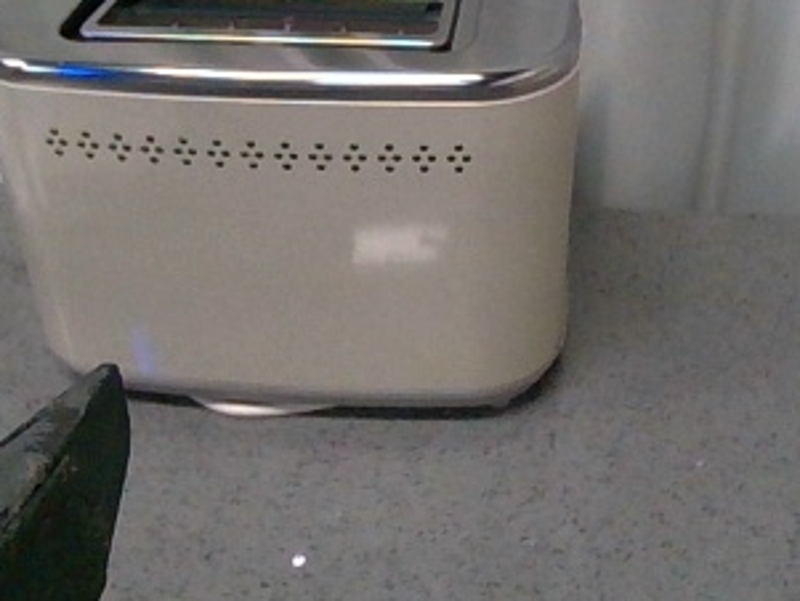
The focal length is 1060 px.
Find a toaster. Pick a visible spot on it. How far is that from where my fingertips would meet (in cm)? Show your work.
Where the fingertips would meet: pixel (536, 394), depth ≈ 10.0 cm
Toaster: pixel (283, 198), depth ≈ 42.2 cm
Forward = object depth - fingertip depth = 42.2 - 10.0 = 32.2 cm
Right of the fingertips ≈ -7.6 cm
Down from the fingertips ≈ -0.6 cm
Total distance = √(forward² + right² + down²) = √(32.2² + (-7.6)² + (-0.6)²) = 33.1 cm
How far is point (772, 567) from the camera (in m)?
0.419
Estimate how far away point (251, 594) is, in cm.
41.0
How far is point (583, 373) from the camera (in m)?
0.517
